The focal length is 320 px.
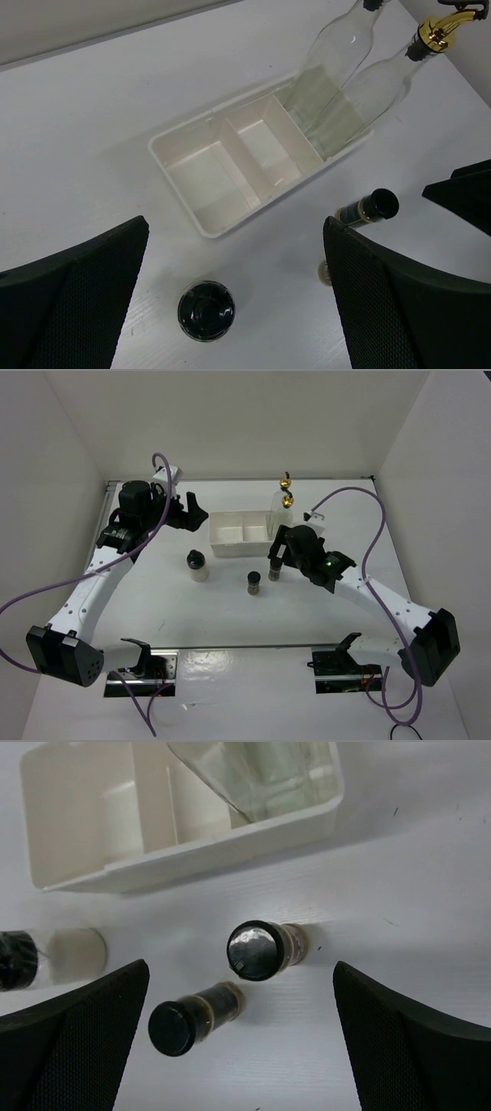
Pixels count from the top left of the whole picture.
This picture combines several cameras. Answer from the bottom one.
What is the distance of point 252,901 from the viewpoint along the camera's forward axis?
324 mm

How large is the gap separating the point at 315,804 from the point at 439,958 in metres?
0.175

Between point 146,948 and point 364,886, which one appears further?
point 146,948

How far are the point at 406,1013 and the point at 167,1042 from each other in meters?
0.194

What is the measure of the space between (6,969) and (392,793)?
0.383m

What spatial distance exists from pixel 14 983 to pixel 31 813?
0.545ft

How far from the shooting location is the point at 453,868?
25.8 cm

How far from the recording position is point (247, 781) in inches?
12.41

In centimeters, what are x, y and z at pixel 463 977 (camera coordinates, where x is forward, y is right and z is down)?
(25.5, 17.8, 4.2)

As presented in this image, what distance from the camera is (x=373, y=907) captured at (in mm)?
282

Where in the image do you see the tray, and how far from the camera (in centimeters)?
(220, 849), 26.4 centimeters

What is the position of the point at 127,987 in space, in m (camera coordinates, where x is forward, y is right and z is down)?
(0.126, -0.046, 0.024)

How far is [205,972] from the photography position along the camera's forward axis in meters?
0.344

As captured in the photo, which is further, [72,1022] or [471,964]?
[471,964]

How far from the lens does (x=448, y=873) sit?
0.853 ft

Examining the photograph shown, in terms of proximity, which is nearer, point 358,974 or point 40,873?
point 358,974

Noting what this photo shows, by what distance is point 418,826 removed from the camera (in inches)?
10.57

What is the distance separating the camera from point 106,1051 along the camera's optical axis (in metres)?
0.109
